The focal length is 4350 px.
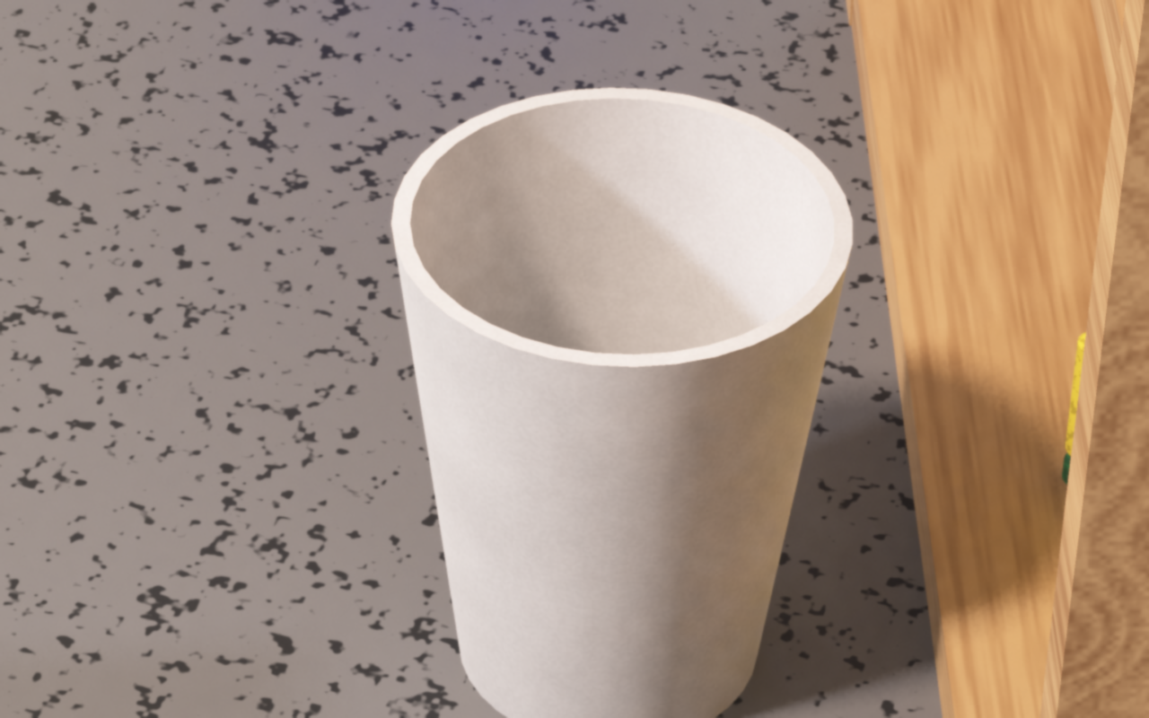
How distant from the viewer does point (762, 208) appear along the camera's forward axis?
745mm

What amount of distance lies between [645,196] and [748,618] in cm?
7.5

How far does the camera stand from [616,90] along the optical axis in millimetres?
747

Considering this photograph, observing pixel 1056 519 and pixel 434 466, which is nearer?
pixel 434 466

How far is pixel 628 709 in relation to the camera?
2.460 ft

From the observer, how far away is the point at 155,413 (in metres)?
0.825

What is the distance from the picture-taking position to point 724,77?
3.000ft

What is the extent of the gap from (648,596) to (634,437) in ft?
0.130

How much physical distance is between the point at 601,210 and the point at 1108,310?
0.640ft

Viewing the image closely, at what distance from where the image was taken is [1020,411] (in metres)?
0.811

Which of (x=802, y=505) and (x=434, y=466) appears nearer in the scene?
(x=434, y=466)

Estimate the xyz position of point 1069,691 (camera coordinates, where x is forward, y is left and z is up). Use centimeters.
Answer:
(61.8, -7.0, -4.7)

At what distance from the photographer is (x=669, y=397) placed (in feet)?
2.279

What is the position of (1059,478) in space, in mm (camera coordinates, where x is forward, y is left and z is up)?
(796, -89, -22)

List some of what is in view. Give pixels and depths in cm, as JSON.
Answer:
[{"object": "cup", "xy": [616, 458], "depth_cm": 70.4}]

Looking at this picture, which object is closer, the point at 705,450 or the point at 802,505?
the point at 705,450

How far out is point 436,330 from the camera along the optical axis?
705mm

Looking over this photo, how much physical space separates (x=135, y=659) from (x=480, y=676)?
6.2 centimetres
